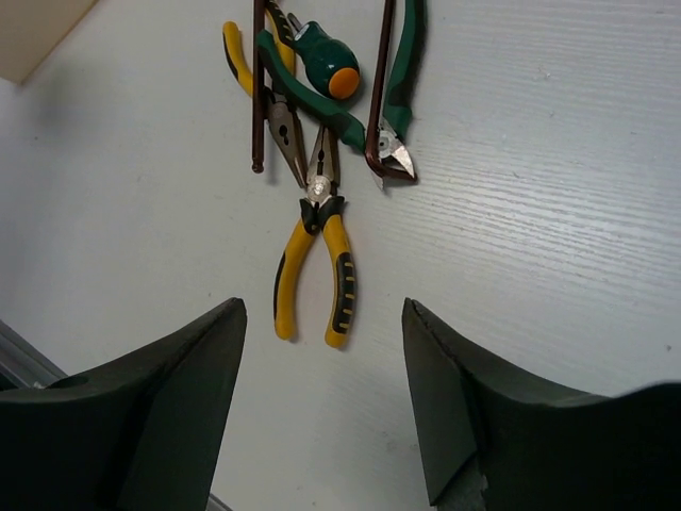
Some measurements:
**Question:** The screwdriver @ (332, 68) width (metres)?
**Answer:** 0.031

